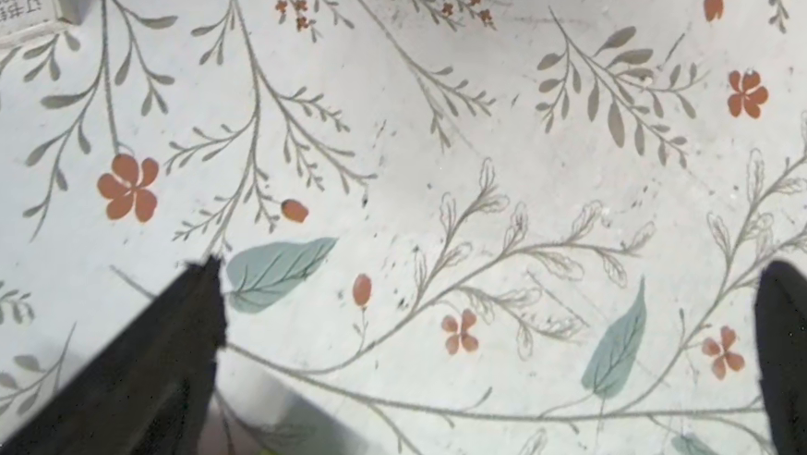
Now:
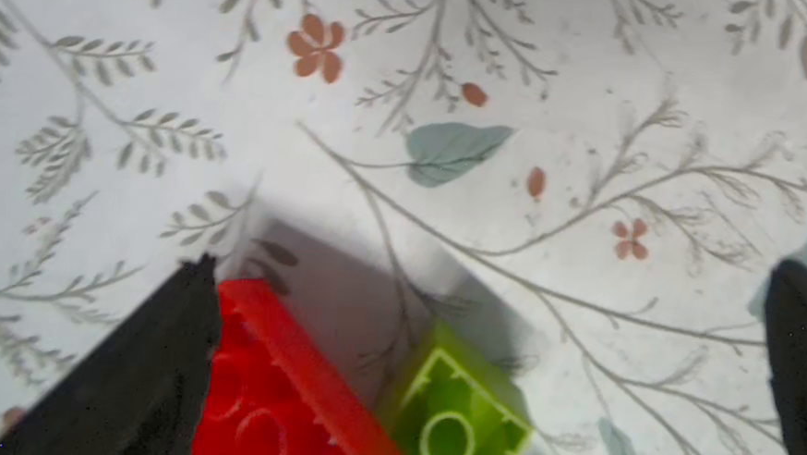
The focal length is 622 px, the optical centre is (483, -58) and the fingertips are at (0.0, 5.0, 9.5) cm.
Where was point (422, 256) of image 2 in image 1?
[248, 387]
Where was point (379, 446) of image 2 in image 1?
out of view
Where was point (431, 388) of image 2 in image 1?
out of view
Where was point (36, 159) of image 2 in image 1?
out of view
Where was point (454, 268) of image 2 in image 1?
[283, 394]
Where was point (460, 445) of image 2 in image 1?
out of view
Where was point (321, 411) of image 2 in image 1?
out of view
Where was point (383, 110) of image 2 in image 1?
[201, 241]
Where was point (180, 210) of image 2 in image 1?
out of view
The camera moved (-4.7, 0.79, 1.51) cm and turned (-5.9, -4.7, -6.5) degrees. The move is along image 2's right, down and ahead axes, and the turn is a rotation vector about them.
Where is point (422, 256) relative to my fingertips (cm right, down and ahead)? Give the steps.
In image 1: (248, 387)
Lens distortion: small
With the camera's turn undone = (248, 387) rotated by (5.9, 4.7, 6.5) degrees = (276, 262)
Parallax in x = 276 - 422 = -146 px
Pixels from centre = 276 - 483 = -207 px
Depth = (focal length * move right - pixels from centre * move ahead) / parallax = (622 * (-4.7) - (-207) * 1.51) / (-146) = (-2923.4 - (-312.57)) / (-146) = -2610.83 / (-146) = 17.9 cm
Right of the camera: about -1.8 cm
Down from the camera: about 8.4 cm
From the fingertips = (right, down, depth) - fingertips = (-1.8, 8.4, 17.9) - (0.0, 5.0, 9.5) = (-1.8, 3.4, 8.4) cm
Is that point where the fingertips would close? no
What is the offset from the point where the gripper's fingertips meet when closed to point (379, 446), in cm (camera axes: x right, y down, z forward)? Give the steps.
In image 1: out of view, so can't triangulate
Estimated depth: about 15.0 cm
Right of the camera: about -2.5 cm
Down from the camera: about 11.4 cm
From the fingertips = (right, down, depth) - fingertips = (-2.5, 11.4, 15.0) - (0.0, 5.0, 9.5) = (-2.5, 6.4, 5.5) cm
Is that point where the fingertips would close? no
